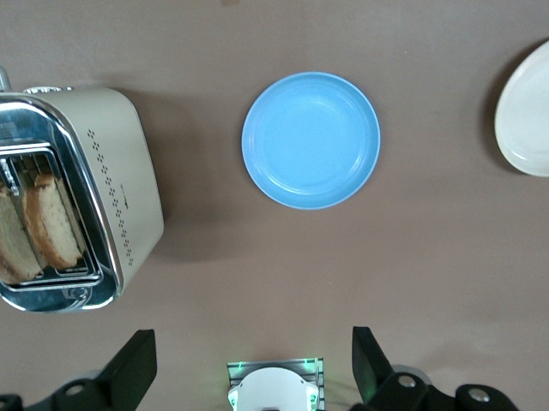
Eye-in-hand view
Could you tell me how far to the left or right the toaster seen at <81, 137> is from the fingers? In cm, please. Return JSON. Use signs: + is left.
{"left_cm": 18.8}
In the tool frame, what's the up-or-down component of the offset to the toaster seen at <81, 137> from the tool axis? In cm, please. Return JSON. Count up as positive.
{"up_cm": 11.9}
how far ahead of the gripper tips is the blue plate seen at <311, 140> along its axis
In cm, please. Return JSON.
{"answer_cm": 33.8}
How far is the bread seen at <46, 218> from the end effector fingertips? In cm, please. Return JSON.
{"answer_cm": 26.9}
